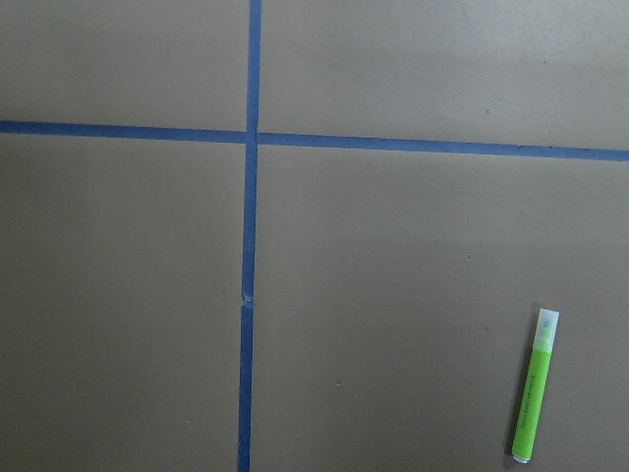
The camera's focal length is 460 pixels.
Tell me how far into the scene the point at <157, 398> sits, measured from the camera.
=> 37.3 centimetres.
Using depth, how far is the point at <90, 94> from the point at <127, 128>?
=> 4.0 centimetres.
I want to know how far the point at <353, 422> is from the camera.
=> 39.3 centimetres.
